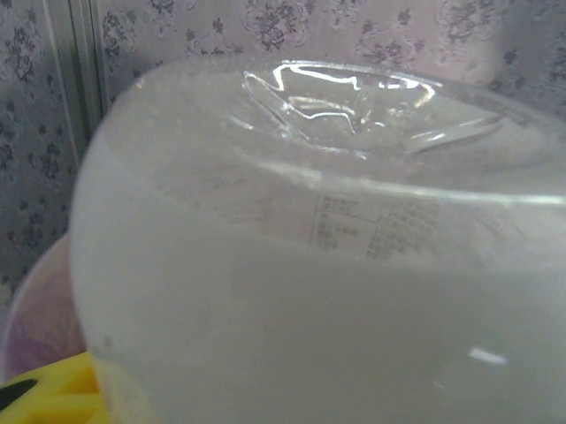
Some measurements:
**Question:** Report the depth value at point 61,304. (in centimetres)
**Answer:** 27.6 cm

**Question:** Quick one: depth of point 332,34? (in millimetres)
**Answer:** 349 mm

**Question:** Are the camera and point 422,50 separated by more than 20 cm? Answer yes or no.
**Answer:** Yes

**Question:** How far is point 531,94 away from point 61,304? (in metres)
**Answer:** 0.495 m

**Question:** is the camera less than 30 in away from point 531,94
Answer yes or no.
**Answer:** Yes

